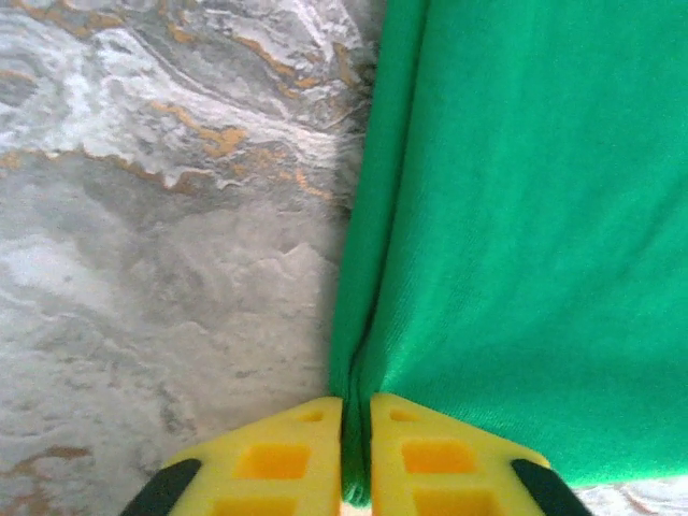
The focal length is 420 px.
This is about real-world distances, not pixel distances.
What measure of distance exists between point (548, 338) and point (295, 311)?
6.7cm

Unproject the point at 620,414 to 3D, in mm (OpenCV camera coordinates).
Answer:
(74, 43, 114)

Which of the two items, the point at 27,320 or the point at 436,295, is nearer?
the point at 27,320

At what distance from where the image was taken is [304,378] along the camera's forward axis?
0.293 ft

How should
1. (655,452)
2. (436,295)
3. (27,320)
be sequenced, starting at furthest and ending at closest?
(655,452), (436,295), (27,320)

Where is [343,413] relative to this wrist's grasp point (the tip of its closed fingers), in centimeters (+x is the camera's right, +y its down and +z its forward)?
(-0.2, -0.4, -0.9)

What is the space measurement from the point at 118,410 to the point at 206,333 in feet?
0.066

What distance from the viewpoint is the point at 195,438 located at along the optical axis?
0.081m

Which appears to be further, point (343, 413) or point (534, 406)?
point (534, 406)

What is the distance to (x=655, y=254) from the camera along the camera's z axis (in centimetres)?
11.8

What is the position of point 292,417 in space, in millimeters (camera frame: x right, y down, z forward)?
(-10, 29, 77)

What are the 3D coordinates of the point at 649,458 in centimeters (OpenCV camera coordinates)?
(8.3, 5.5, 11.5)

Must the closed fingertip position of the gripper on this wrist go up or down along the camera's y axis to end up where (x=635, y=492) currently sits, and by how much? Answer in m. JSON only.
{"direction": "down", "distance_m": 0.045}

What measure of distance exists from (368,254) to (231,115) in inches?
1.49

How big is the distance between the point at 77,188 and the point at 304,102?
1.69 inches

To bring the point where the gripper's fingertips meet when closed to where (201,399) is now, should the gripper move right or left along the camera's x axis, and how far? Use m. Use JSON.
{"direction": "left", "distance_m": 0.030}

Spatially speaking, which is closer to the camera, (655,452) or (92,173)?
(92,173)

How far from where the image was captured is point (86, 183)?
6.9cm

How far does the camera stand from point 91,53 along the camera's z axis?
0.222ft

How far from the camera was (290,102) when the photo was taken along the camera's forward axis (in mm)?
81

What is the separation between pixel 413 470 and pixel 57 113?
82mm

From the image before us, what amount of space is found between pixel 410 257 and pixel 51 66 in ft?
0.233

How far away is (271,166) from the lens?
81 mm

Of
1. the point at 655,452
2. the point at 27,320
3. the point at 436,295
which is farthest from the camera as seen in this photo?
the point at 655,452

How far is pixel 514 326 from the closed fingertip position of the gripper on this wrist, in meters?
0.045

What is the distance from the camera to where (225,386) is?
8.3 centimetres

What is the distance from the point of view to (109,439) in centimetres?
7.5
